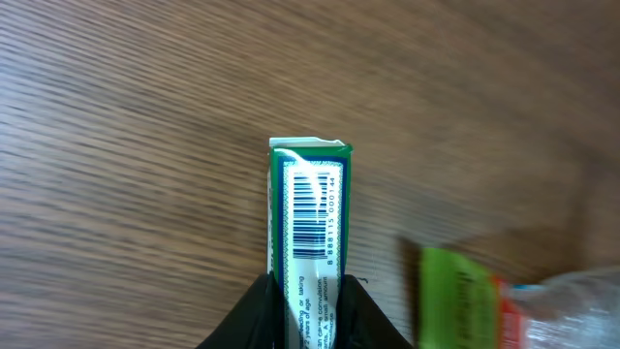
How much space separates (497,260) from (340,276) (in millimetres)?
119

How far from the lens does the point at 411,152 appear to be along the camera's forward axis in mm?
148

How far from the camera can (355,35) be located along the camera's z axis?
0.143 m

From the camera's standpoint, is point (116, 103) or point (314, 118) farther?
point (314, 118)

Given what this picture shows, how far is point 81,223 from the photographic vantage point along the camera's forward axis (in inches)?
4.23

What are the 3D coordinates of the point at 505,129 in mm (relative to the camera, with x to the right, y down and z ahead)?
(105, -24, 166)

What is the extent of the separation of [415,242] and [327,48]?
0.316ft

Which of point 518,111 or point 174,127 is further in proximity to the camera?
point 518,111

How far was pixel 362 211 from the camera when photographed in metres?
0.139

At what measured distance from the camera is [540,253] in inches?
6.60

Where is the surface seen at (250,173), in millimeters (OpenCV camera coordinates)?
(-22, 0, 125)

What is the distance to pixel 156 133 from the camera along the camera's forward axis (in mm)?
116

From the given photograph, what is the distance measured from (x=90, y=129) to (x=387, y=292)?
135 millimetres

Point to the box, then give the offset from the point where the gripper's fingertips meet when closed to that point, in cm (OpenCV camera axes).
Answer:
(308, 221), offset (0.1, -2.3, -1.7)

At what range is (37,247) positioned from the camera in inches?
4.06

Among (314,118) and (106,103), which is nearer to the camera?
(106,103)

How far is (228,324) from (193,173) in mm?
69

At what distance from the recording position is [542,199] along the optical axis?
0.560ft
